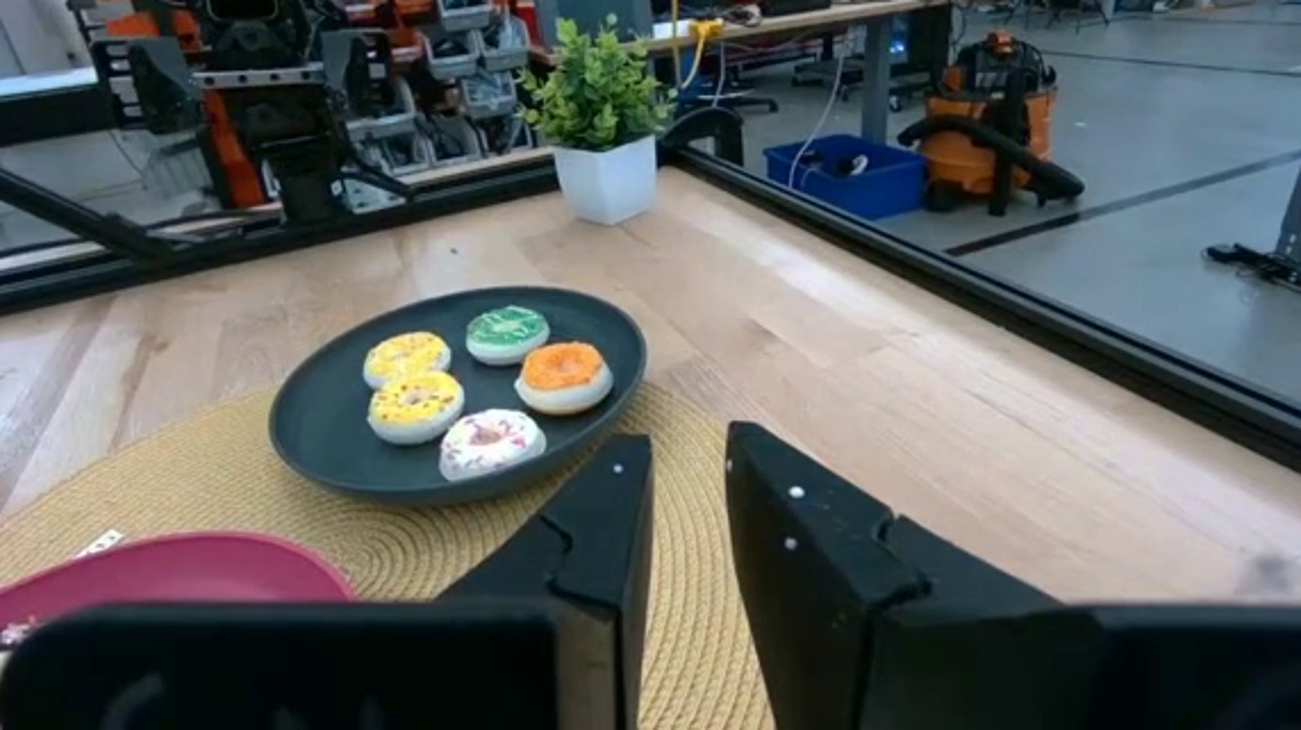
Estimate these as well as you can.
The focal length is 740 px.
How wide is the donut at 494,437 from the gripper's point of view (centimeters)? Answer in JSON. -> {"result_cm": 4.5}
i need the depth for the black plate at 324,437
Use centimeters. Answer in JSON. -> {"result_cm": 37.1}
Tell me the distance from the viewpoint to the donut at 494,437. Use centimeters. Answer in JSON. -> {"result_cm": 34.0}
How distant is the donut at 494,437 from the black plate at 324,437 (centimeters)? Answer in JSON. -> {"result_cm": 9.7}
